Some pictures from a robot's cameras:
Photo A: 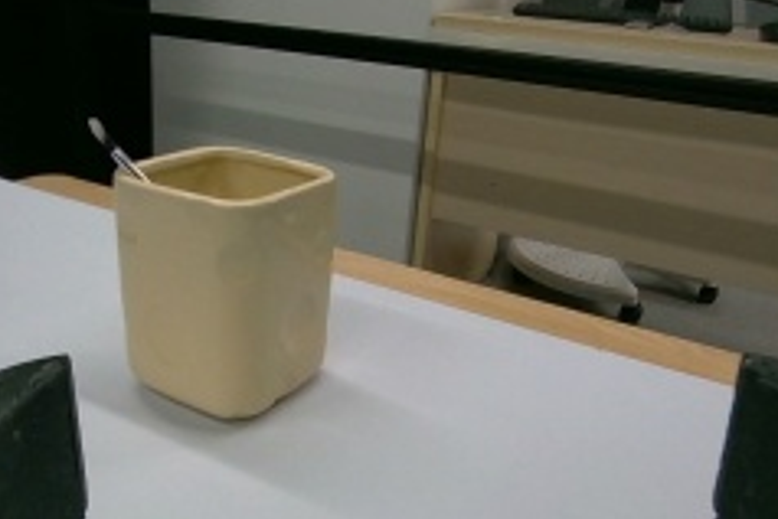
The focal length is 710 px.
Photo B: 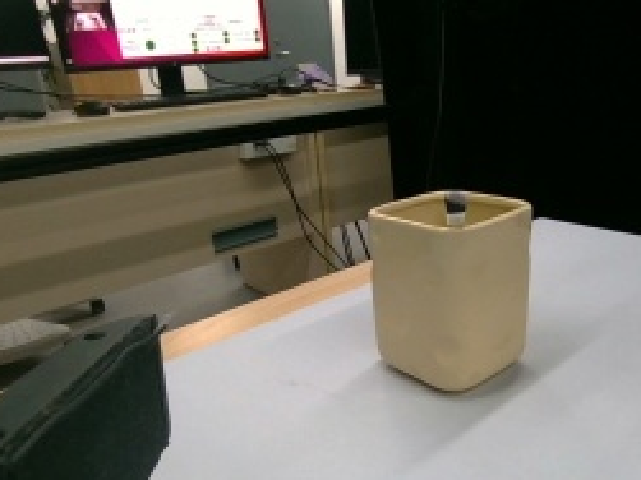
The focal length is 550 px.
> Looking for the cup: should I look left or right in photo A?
Left.
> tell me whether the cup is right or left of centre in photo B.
Right.
